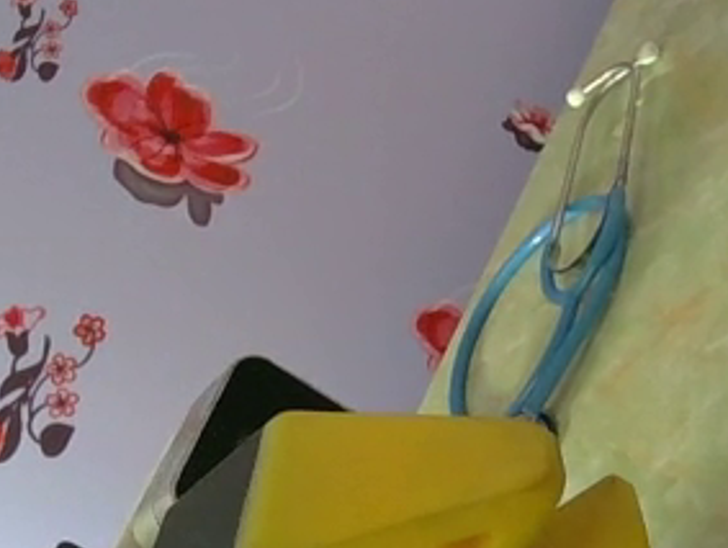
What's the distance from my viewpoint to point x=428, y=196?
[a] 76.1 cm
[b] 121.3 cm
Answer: [a]
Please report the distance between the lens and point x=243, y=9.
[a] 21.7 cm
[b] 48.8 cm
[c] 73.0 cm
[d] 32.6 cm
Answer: [c]
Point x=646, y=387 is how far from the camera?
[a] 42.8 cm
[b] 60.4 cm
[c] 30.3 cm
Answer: [a]
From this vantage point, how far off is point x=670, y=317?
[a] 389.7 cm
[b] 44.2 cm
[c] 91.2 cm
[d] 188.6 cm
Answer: [b]
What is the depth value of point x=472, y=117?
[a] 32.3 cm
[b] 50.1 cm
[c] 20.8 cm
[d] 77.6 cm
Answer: [d]
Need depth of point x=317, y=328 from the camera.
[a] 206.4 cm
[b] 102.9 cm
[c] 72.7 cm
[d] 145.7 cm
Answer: [c]
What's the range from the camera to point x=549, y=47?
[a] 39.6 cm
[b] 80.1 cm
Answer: [b]
